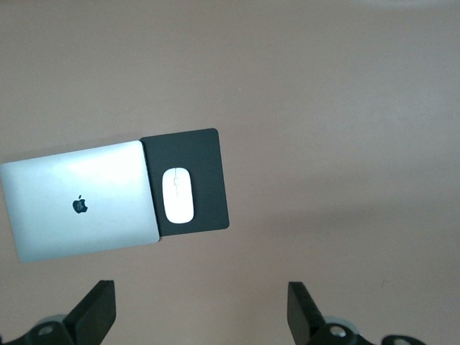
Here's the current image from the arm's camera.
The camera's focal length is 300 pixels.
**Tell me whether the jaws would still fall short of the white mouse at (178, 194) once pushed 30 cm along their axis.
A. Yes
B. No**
A

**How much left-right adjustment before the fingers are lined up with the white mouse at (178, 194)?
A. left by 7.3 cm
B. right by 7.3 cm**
A

